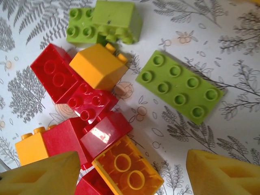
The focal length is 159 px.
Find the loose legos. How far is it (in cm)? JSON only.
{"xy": [87, 101], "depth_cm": 13.6}
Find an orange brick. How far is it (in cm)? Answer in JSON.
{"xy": [128, 172], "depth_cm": 12.2}
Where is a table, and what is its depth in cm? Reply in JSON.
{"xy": [243, 49], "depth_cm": 12.3}
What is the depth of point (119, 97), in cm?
15.0
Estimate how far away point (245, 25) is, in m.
0.12
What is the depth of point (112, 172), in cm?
12.0
